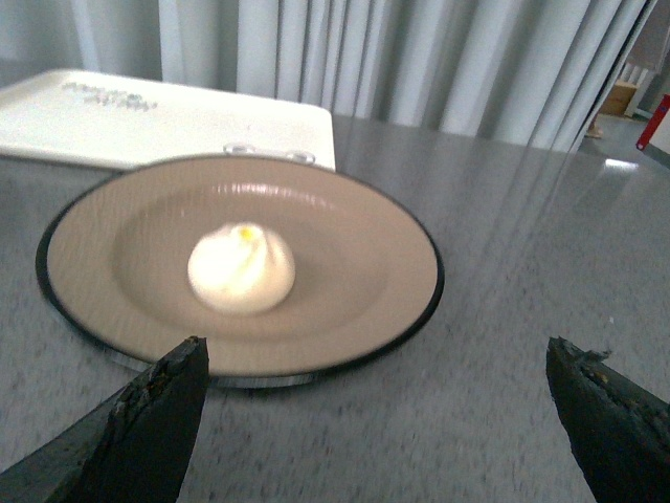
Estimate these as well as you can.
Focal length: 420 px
**Is the round plate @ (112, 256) left or right of the robot hand?
A: left B: right**
A

**Would the round plate remain out ahead of the end effector after it moves 20 cm forward?
A: No B: Yes**
A

